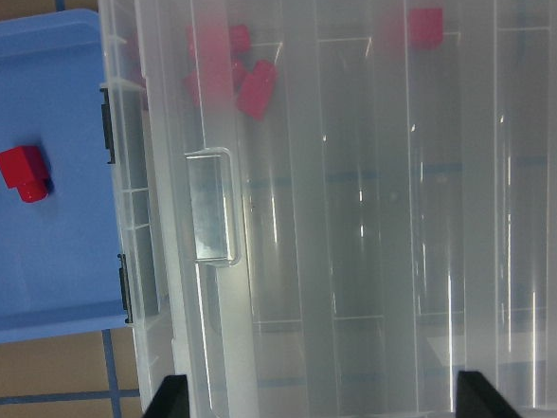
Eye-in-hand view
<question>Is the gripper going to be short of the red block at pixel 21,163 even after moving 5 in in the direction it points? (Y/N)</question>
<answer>Y</answer>
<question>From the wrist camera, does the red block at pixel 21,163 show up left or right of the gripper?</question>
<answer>left</answer>
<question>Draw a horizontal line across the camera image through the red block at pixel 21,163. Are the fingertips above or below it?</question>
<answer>below</answer>
